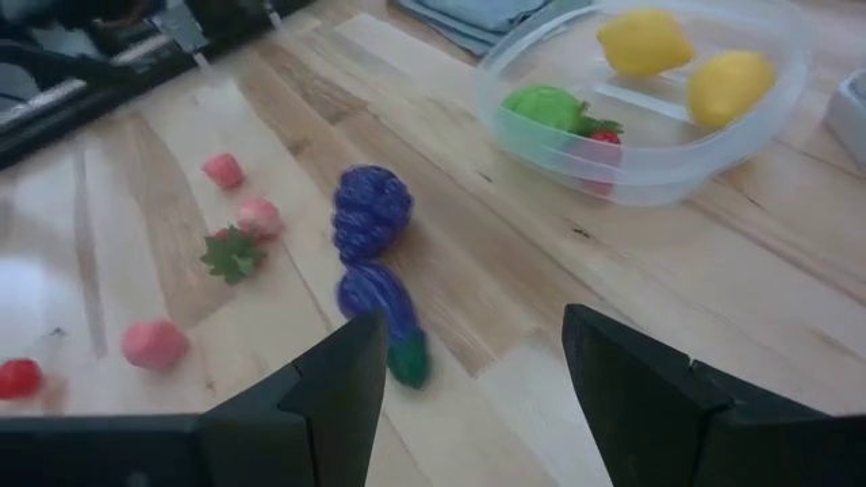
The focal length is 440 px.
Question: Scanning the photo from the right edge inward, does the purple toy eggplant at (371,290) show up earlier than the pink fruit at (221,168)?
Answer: yes

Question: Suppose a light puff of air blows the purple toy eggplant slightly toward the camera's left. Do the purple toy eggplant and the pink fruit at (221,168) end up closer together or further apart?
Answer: closer together

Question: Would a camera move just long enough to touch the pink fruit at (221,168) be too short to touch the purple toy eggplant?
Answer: no

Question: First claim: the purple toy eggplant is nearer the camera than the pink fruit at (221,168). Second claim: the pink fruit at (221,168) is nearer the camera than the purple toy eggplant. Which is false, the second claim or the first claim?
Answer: the second claim

